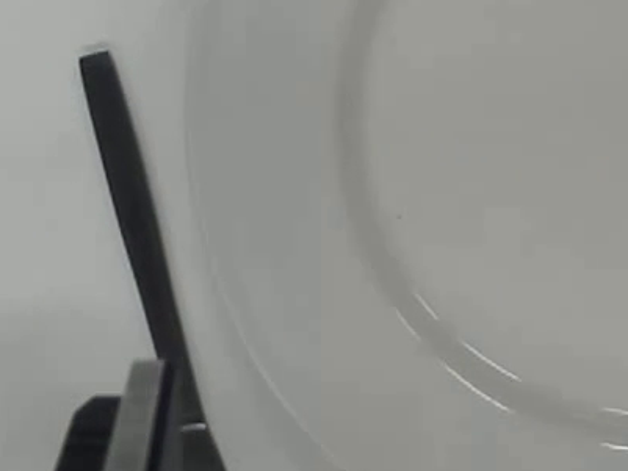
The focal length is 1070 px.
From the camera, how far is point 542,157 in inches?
11.68

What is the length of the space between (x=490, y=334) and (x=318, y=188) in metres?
0.063

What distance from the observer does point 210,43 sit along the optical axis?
1.011ft

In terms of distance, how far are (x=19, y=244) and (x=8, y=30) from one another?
64 mm

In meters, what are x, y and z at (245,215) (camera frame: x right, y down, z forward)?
(-0.019, -0.005, 0.292)

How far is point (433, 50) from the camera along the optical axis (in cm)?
29.6

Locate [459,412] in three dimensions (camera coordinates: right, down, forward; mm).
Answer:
(40, 49, 300)

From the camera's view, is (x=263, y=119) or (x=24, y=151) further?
(x=24, y=151)

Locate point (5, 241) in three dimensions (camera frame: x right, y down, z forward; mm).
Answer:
(-94, 2, 320)

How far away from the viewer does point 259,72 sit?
0.947 feet

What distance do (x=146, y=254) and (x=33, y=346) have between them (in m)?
0.046

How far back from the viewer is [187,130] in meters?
0.311

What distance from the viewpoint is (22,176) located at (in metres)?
0.318

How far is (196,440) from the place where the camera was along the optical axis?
0.319 metres

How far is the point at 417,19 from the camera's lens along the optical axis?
0.295 meters

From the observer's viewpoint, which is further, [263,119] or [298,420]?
[298,420]

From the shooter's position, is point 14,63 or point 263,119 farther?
point 14,63

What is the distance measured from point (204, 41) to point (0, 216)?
0.081m

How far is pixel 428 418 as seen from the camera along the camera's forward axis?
29.8 cm

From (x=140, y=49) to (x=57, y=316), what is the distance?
84 mm

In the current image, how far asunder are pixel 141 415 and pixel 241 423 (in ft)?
0.601
